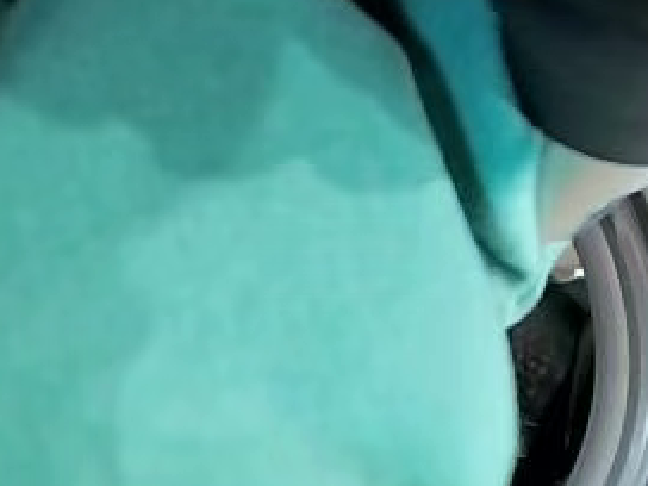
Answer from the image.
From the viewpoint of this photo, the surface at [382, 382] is 0.104 meters away.
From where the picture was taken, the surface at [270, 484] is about 0.100 meters away.
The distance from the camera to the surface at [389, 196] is 0.102 meters.
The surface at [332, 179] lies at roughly 0.098 meters from the camera.
